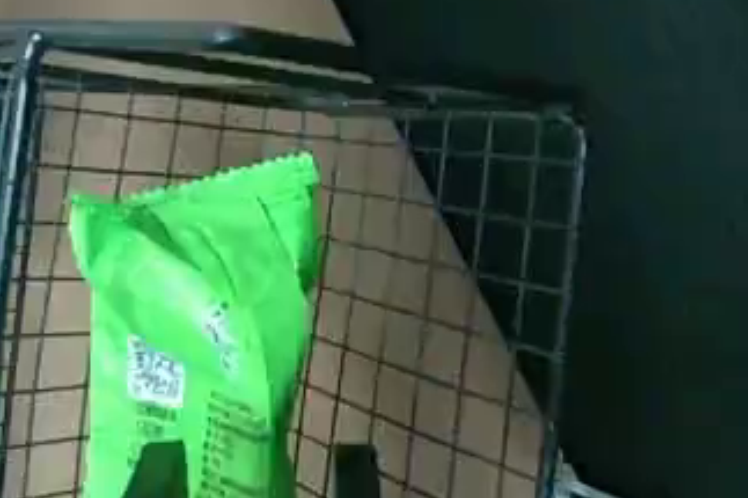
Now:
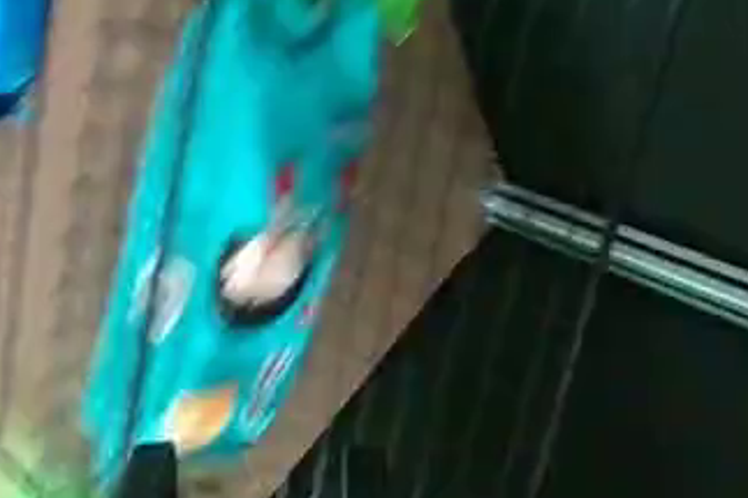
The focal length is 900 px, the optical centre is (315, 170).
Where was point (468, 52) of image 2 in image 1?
[511, 346]
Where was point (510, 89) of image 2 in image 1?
[559, 382]
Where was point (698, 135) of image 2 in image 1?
out of view
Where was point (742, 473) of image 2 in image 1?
out of view
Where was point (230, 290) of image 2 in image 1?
out of view
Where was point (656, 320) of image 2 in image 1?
out of view
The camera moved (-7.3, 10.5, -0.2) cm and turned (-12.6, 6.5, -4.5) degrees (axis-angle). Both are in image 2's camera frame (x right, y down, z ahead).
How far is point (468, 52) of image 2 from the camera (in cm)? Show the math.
Match in image 1: (511, 346)
Lens distortion: small
With the camera's turn undone = (511, 346) rotated by (12.6, -6.5, 4.5) degrees = (397, 155)
Parallax in y = 155 - 52 = 103 px
Pixels from centre = 155 - 170 = -15 px
Depth = (focal length * move down - pixels from centre * move ahead) / parallax = (900 * 10.5 - (-15) * (-0.2)) / 103 = (9450 - 3) / 103 = 9447 / 103 = 91.7 cm
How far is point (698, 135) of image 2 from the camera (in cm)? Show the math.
Match in image 1: out of view, so can't triangulate
Estimated depth: about 77.1 cm
